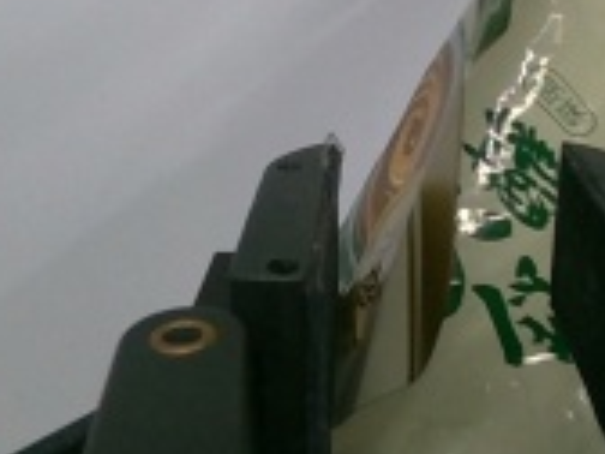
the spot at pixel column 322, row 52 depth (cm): 16
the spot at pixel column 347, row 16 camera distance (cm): 16
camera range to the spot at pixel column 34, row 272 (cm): 14
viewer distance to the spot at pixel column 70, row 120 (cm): 15
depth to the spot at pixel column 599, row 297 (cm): 8
